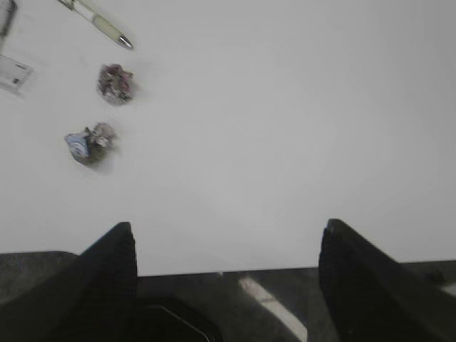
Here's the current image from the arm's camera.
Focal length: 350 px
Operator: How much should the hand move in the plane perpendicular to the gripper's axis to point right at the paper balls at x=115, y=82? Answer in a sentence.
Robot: Go 9.6 cm left and 0.4 cm up.
